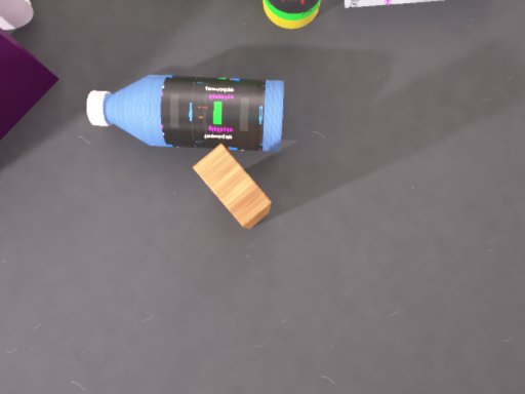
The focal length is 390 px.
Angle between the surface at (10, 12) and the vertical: 0°
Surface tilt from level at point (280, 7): 90°
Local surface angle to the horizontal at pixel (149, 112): 20°
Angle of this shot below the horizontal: 85°
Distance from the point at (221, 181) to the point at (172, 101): 11.1 cm
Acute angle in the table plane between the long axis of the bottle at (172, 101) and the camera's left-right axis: 3°
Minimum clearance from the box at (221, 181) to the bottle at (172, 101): 1.8 cm
